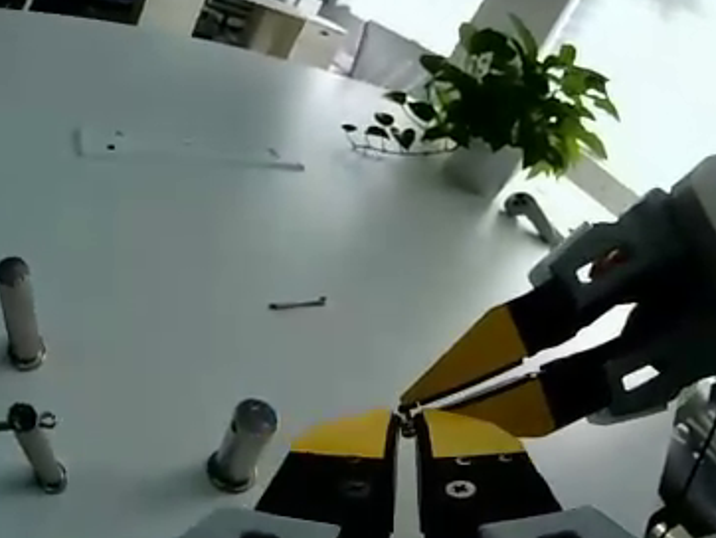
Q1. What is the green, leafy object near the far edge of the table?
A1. A potted plant

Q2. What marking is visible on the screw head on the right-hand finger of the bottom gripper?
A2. The screw head bears a cross-shaped recess.

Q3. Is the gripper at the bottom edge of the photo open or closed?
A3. The gripper is nearly closed, with only a narrow gap between its fingers.

Q4. Between the potted plant seen at (509, 101) and the spot seen at (188, 151), what's the distance, in centimetres?
A4. Approximately 55.8 cm.

